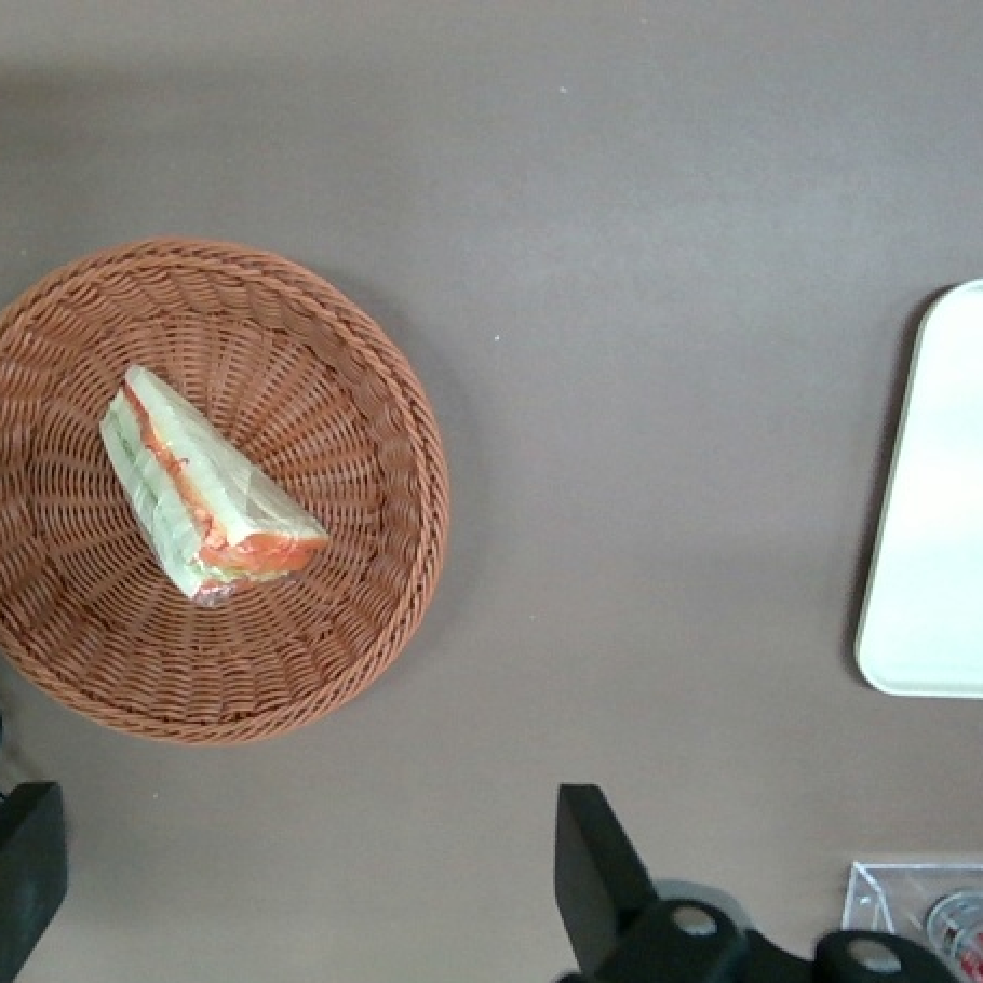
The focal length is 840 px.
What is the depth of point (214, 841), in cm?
58.9
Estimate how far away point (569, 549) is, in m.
0.538
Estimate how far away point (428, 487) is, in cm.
46.8
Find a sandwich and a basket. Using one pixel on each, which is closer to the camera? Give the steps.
Sandwich: pixel (208, 489), depth ~ 41.8 cm
Basket: pixel (329, 647), depth ~ 52.2 cm
Compare the depths: 41.8 < 52.2
Answer: sandwich
